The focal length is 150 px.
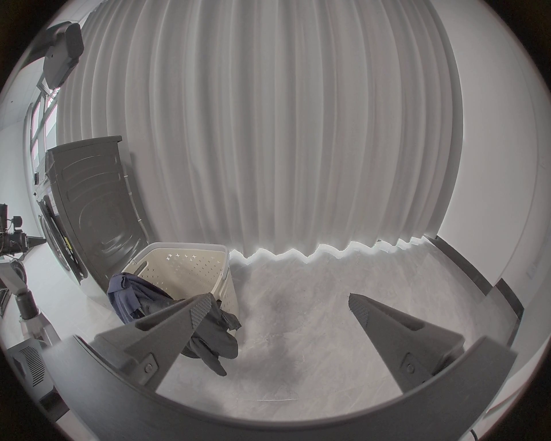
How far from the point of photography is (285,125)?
61.4cm

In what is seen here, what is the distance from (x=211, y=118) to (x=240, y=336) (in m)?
0.978

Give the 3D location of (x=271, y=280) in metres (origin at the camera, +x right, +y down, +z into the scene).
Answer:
(-0.021, 0.327, 0.789)

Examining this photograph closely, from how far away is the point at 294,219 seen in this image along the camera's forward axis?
851 mm

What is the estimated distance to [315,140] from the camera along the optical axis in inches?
25.19

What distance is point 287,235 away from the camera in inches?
35.10

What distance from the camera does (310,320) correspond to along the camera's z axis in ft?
1.867

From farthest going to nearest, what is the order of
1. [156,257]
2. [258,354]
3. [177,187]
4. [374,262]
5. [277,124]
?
[374,262], [177,187], [277,124], [156,257], [258,354]

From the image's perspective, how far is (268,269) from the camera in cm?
86.6

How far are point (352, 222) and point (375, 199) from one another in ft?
0.673

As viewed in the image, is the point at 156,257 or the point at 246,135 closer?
the point at 156,257

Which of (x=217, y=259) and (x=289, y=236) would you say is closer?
(x=217, y=259)

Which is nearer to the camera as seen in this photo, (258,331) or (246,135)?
(258,331)

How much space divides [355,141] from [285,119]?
0.369 m

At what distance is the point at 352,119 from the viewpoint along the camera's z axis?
2.025 ft

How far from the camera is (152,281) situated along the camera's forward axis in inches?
18.67

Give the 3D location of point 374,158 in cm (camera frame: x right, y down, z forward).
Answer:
(54.8, -34.6, 70.8)

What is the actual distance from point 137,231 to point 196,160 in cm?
49.8

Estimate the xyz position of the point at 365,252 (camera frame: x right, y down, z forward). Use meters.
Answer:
(0.634, 0.226, 0.956)

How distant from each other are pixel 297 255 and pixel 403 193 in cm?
81.8

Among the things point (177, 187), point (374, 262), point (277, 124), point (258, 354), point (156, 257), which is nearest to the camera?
point (258, 354)

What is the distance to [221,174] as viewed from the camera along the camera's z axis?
0.748 m

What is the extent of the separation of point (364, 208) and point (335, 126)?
0.507 m
